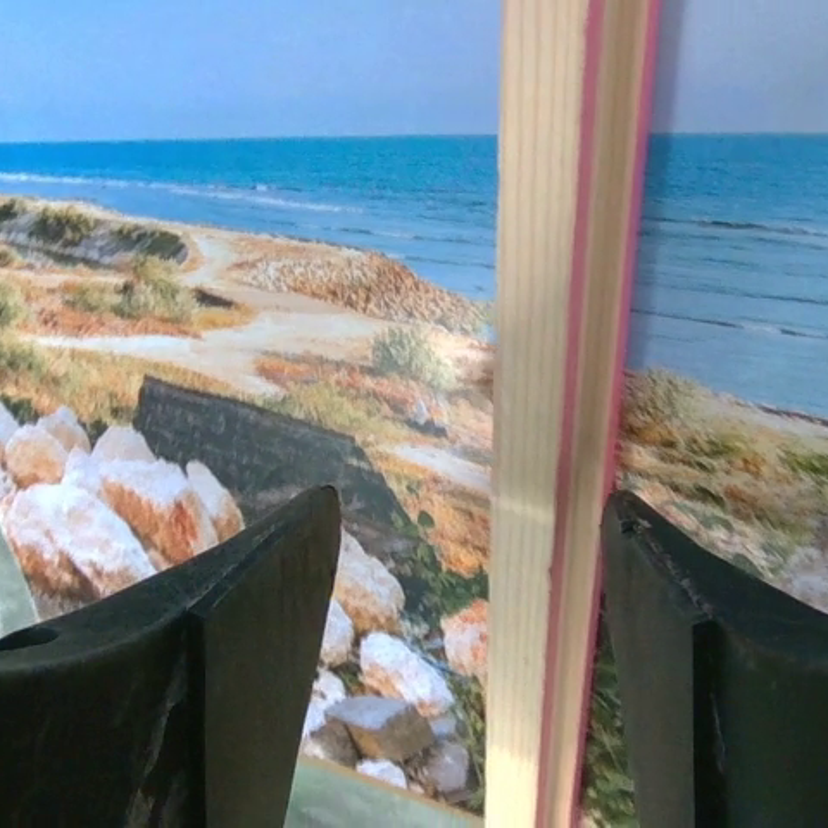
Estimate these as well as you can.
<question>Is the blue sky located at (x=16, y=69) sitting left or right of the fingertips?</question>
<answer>Left.</answer>
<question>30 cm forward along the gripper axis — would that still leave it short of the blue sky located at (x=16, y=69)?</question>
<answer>No.</answer>
